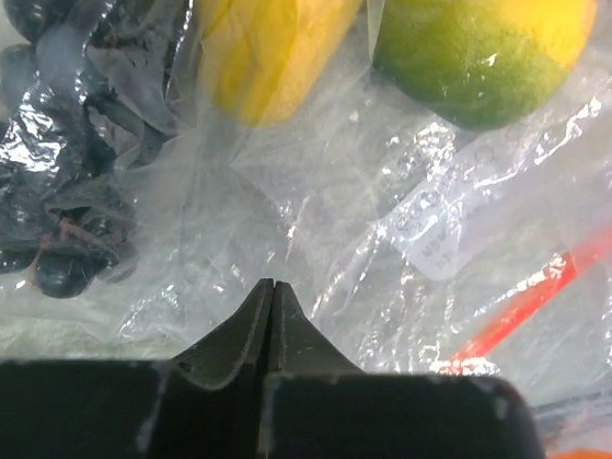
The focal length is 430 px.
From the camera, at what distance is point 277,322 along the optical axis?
10.3 cm

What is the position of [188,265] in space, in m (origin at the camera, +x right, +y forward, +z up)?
(-0.055, 0.198, -0.017)

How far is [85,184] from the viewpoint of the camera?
4.71 inches

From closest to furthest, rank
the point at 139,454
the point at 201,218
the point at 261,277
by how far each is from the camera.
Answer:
the point at 139,454 < the point at 201,218 < the point at 261,277

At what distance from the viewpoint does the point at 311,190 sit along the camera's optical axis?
0.207 m

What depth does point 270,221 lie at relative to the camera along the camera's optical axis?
0.206 m

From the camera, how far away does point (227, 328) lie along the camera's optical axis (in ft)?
0.322

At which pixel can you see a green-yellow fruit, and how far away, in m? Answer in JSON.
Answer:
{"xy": [481, 39], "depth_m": 0.133}

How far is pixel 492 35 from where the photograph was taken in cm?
13.2

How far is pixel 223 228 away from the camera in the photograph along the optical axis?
0.642ft

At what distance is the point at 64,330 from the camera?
18.8 centimetres

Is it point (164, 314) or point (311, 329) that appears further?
point (164, 314)

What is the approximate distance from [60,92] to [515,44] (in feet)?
0.424

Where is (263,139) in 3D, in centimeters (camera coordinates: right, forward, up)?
(-1.8, 18.3, 3.8)

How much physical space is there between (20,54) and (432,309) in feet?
0.896

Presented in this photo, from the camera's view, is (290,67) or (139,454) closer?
(139,454)

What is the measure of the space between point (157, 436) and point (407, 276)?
0.818 ft

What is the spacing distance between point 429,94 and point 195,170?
0.094 m

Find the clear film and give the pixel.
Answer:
[327, 193]
